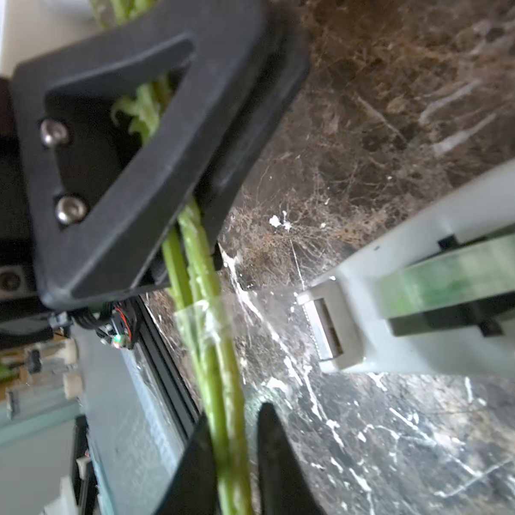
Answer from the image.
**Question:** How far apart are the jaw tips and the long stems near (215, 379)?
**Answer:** about 29 mm

